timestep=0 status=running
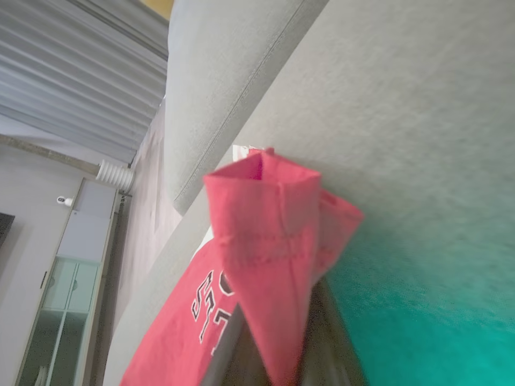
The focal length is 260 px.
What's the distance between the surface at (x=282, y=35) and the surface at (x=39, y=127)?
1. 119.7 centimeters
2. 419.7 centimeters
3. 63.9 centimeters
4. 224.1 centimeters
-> 2.
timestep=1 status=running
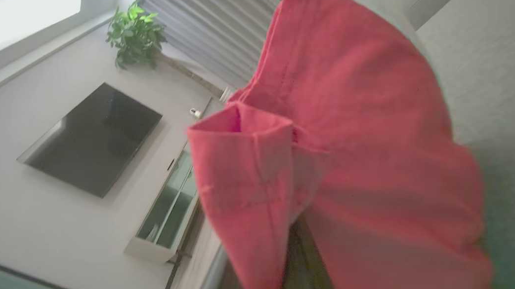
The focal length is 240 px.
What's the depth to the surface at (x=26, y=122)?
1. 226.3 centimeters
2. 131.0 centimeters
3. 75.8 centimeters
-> 1.
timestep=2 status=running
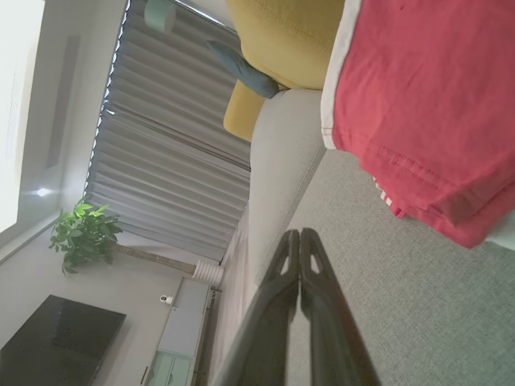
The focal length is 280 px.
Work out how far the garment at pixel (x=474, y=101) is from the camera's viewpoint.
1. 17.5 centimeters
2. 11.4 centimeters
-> 2.
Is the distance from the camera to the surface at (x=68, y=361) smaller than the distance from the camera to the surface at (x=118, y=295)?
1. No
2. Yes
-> 2.
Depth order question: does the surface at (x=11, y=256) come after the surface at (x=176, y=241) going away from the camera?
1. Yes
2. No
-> 2.
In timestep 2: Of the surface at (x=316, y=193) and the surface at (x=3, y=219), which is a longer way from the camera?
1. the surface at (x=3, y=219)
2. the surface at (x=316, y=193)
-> 1.
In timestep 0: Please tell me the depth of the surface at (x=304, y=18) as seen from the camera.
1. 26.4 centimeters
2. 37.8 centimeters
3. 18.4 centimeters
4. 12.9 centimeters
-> 2.
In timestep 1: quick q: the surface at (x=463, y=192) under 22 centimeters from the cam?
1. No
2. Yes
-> 2.
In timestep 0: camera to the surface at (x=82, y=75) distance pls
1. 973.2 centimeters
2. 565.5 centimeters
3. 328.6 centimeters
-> 3.
